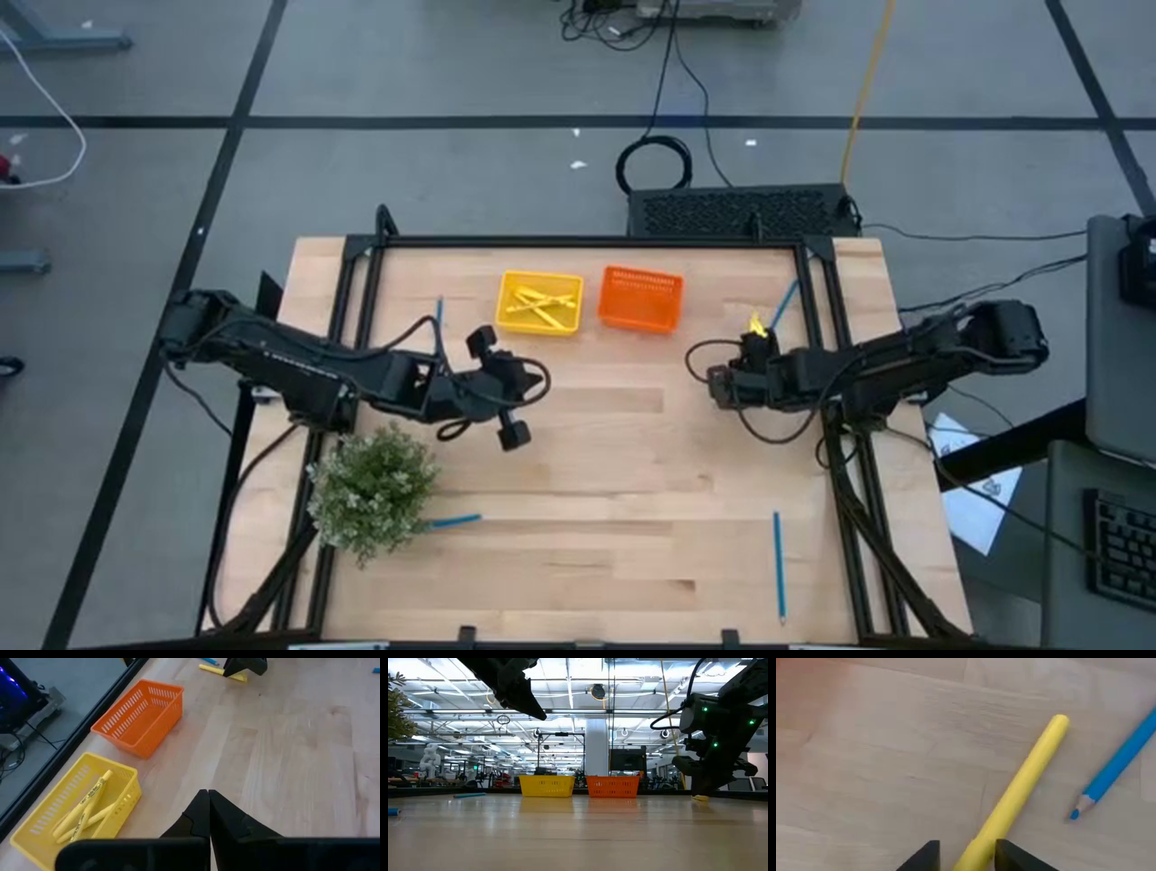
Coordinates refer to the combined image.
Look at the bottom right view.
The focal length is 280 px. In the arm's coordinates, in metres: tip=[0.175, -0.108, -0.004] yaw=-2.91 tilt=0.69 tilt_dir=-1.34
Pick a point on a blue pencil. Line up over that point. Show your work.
Blue pencil: at (1134, 741)
Where the gripper would land: (965, 852)
Gap right in the picture ≈ 0.083 m
Gap up in the picture ≈ 0.054 m
Picture right, in the arm's axes = (cos(yaw), sin(yaw)) = (cos(-2.91), sin(-2.91)) = (-0.973, -0.230)
Picture up, in the arm's axes = (-sin(yaw), cos(yaw)) = (0.230, -0.973)
Move = gap right × picture right + gap up × picture up = 0.083 × (-0.973, -0.230) + 0.054 × (0.230, -0.973) = (-0.068, -0.072) m
Target = tip + move = (0.175, -0.108) + (-0.068, -0.072) = (0.107, -0.180) m
Length of the move = √((-0.068)² + (-0.072)²) = 0.099 m
Already lined up (within 0.02 m)? 0.099 ≥ 0.02, so no
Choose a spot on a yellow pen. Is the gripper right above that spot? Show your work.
Yellow pen: at (1025, 776)
Where the gripper would land: (965, 852)
Gap right in the picture ≈ 0.028 m
Gap up in the picture ≈ 0.035 m
Picture right, in the arm's axes = (cos(yaw), sin(yaw)) = (cos(-2.91), sin(-2.91)) = (-0.973, -0.230)
Picture up, in the arm's axes = (-sin(yaw), cos(yaw)) = (0.230, -0.973)
Move = gap right × picture right + gap up × picture up = 0.028 × (-0.973, -0.230) + 0.035 × (0.230, -0.973) = (-0.019, -0.040) m
Target = tip + move = (0.175, -0.108) + (-0.019, -0.040) = (0.156, -0.148) m
Length of the move = √((-0.019)² + (-0.040)²) = 0.044 m
Lined up (within 0.02 m)? 0.044 ≥ 0.02, so no
